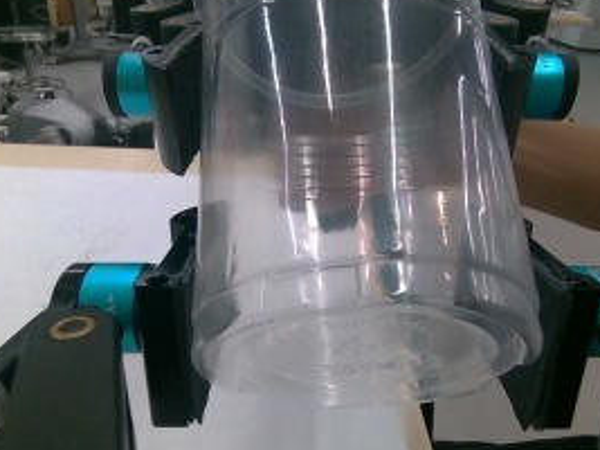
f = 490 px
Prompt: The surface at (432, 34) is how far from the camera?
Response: Looks like 8.2 cm.

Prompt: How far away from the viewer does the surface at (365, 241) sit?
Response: 7.0 cm, roughly.

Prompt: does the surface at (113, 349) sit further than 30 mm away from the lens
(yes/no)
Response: yes

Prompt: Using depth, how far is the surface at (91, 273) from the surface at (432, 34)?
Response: Around 7.3 cm, point to point.

